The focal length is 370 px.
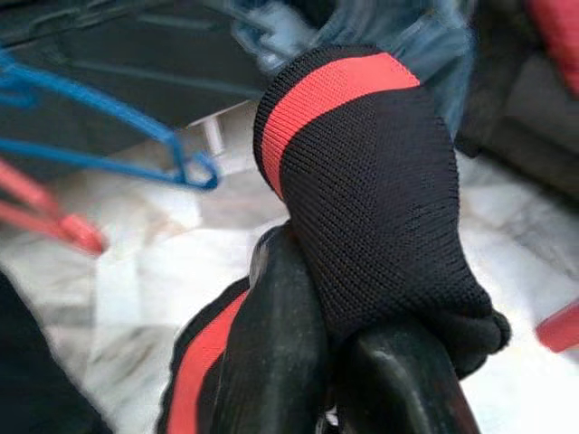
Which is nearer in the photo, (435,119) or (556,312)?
(435,119)

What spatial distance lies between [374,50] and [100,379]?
98.4 centimetres

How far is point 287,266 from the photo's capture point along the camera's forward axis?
6.6cm

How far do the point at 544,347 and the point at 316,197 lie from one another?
103.4 cm

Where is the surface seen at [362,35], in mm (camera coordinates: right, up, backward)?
(82, 206, -426)

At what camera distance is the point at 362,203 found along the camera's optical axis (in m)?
0.062

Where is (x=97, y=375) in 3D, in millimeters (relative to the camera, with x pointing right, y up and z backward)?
(-453, -380, -844)

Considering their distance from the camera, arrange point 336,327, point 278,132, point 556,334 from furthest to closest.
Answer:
point 556,334, point 278,132, point 336,327

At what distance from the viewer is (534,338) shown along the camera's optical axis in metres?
0.865

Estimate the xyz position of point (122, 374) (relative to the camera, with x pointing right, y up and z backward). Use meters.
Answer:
(-0.393, -0.377, -0.843)

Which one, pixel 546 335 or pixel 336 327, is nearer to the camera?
pixel 336 327

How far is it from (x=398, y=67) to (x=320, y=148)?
0.093 ft

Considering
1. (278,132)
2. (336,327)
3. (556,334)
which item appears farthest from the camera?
(556,334)

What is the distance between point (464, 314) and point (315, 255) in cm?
2.7

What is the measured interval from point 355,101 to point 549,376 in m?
1.018

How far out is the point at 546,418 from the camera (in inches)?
30.37

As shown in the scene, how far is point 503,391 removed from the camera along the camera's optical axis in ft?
2.635

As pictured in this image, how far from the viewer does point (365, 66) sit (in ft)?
0.253

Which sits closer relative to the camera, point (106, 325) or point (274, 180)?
point (274, 180)

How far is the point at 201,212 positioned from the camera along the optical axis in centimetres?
112.0

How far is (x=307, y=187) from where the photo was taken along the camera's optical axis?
69 mm

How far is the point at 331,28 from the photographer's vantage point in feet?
1.463

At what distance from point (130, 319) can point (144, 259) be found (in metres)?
0.172
